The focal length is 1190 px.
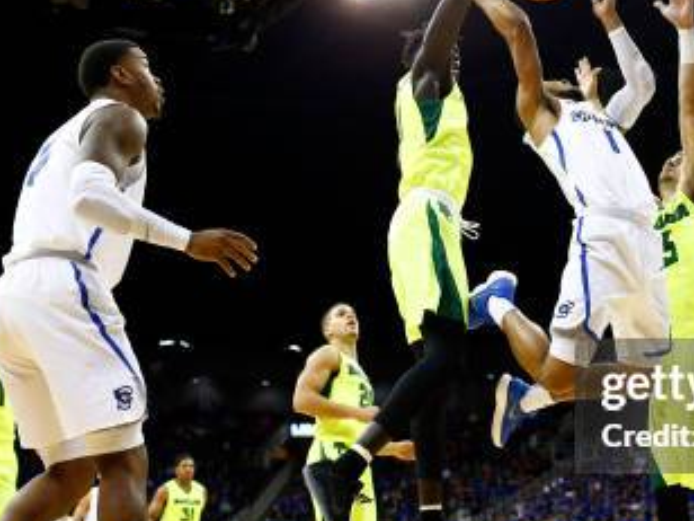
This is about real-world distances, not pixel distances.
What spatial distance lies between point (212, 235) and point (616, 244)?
6.03 ft

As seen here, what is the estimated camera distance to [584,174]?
4.92 metres

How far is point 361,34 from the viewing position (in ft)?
65.1

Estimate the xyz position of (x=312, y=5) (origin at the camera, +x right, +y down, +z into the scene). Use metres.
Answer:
(-0.54, -3.99, 18.79)

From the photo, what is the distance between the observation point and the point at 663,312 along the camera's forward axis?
15.5ft

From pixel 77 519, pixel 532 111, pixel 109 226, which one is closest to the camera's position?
pixel 109 226

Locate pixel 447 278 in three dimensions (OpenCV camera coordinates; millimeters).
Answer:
(414, 74, 4921)

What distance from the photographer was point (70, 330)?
11.8 ft

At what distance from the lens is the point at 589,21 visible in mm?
20728

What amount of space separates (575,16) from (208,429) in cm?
1589

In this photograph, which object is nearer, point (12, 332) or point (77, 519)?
point (12, 332)

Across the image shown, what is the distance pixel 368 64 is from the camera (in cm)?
2070

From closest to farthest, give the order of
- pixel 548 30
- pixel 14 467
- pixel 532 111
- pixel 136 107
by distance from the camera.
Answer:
1. pixel 136 107
2. pixel 532 111
3. pixel 14 467
4. pixel 548 30

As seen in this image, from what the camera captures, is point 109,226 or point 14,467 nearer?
point 109,226

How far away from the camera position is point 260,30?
46.4ft

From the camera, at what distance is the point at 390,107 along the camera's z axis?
21463mm

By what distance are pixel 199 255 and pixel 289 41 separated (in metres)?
16.8

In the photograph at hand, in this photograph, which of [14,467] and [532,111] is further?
[14,467]

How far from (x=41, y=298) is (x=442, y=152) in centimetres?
214

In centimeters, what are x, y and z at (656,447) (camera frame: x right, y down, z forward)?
(130, 79, 495)

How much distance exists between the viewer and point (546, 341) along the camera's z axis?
503cm

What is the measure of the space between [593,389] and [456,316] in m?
0.75

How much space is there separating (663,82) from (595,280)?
18419 mm
